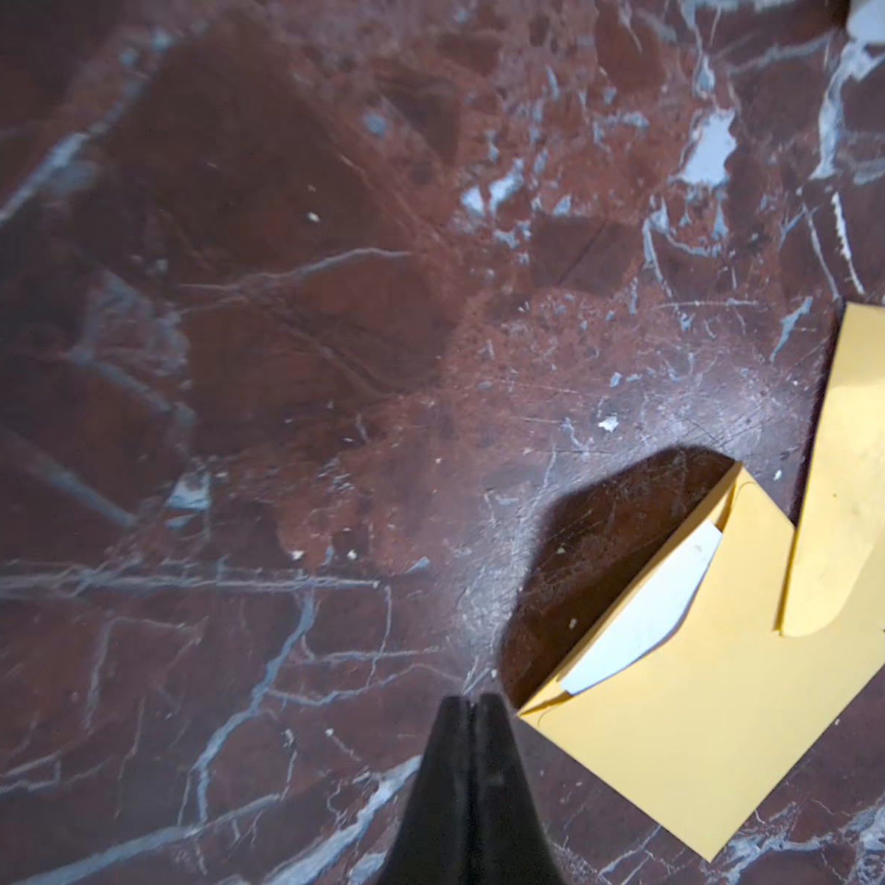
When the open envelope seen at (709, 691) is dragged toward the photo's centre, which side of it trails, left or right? right
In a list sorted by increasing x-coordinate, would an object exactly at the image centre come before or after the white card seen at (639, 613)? before
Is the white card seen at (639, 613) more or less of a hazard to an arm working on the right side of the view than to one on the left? more
